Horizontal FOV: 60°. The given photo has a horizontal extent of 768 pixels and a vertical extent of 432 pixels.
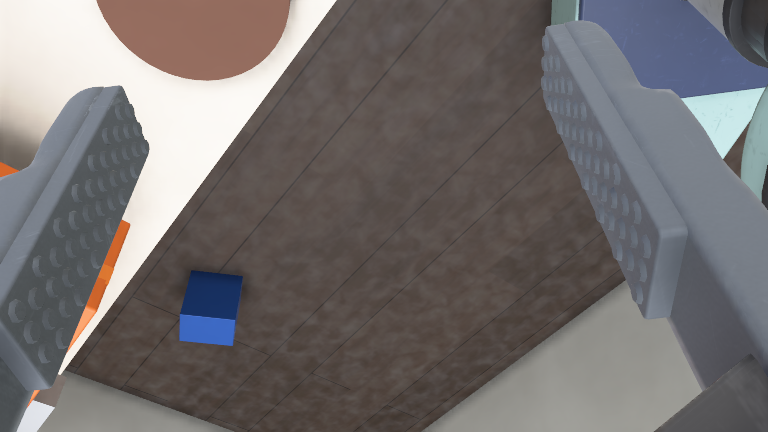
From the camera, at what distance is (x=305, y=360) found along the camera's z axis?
5.877 feet

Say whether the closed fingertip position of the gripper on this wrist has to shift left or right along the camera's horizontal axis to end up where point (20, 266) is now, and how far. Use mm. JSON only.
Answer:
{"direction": "left", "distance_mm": 39}

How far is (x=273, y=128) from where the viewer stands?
4.367 ft

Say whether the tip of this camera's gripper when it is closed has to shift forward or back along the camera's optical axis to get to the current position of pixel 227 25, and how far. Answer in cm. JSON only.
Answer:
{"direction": "forward", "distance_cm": 26.1}

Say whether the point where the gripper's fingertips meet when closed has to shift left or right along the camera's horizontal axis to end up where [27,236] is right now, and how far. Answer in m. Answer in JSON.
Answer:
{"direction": "left", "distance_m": 0.041}

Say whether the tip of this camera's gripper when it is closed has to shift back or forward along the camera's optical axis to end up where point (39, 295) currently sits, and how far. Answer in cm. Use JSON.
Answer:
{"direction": "back", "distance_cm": 4.1}

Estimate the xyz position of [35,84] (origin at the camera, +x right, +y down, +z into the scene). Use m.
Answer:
(-0.221, -0.083, 0.423)

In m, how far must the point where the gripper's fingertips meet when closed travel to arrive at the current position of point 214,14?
0.287

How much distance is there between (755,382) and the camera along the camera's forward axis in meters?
0.064

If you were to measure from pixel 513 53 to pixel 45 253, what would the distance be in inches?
48.43

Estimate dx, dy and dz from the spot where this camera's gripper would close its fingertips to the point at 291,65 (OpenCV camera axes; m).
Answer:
(-0.163, -0.256, 1.114)

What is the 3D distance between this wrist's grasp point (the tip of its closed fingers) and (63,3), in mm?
330

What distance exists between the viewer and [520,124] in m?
1.349

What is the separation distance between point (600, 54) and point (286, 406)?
6.304 feet

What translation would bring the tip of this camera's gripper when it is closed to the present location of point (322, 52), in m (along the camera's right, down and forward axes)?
(-0.104, -0.277, 1.100)

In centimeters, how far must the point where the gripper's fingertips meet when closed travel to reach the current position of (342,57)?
114.3

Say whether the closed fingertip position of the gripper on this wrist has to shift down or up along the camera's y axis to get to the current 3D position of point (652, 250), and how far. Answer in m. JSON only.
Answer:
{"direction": "down", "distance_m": 0.029}

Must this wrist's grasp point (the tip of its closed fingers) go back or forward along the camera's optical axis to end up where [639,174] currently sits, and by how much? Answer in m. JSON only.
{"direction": "back", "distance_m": 0.045}

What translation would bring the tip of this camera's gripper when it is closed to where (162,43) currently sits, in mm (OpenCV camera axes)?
(-123, -78, 266)

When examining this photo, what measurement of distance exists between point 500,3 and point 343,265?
0.698m
